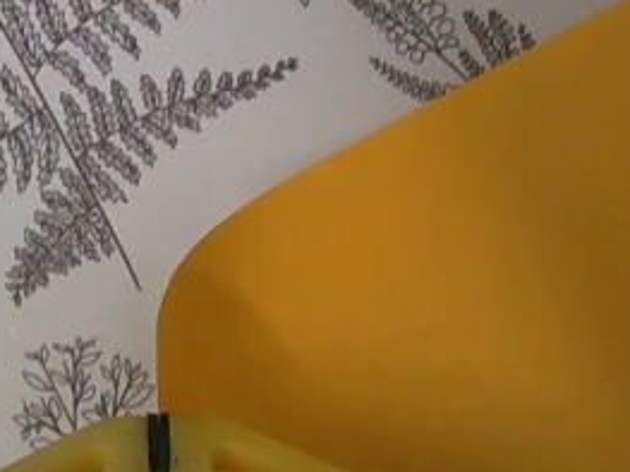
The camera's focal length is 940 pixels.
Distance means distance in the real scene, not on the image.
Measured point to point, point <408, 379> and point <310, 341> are 0.013 meters apart.
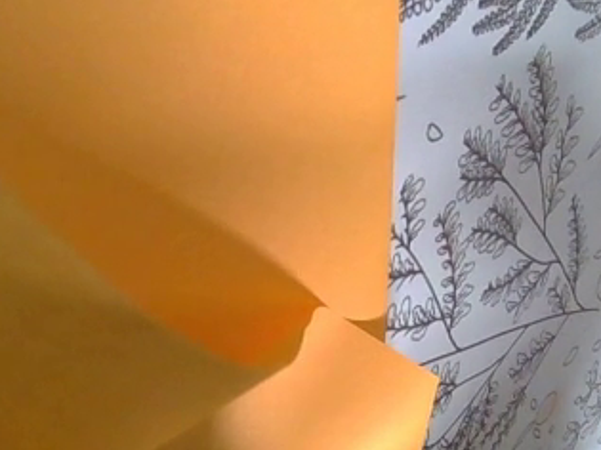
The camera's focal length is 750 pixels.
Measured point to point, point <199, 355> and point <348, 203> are 0.028 meters apart.
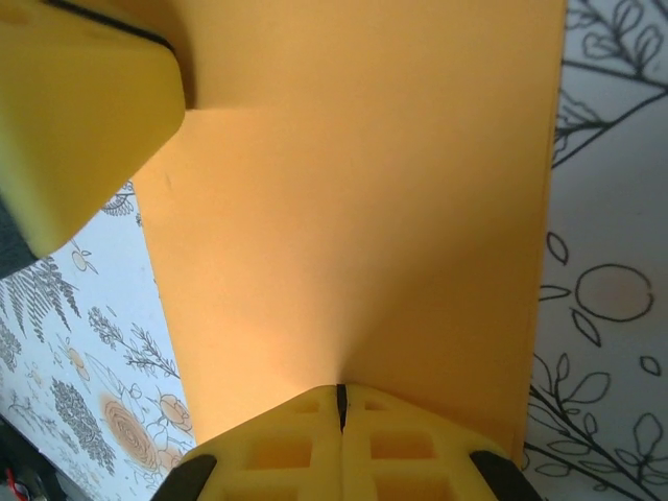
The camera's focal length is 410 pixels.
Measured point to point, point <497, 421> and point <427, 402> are 0.013 meters apart.
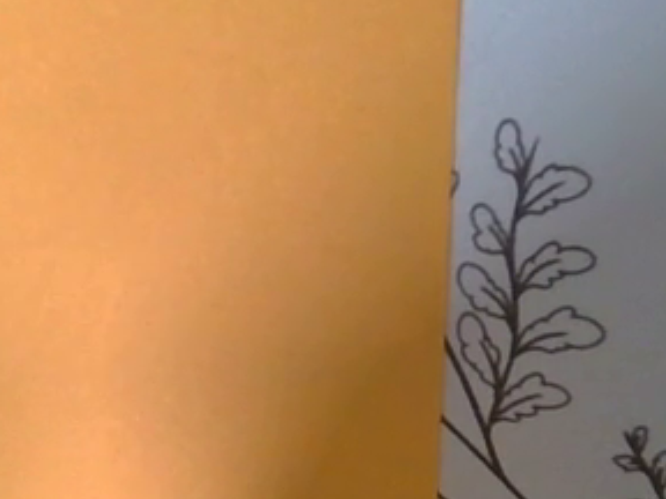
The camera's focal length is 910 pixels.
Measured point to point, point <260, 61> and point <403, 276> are 0.020 meters apart.
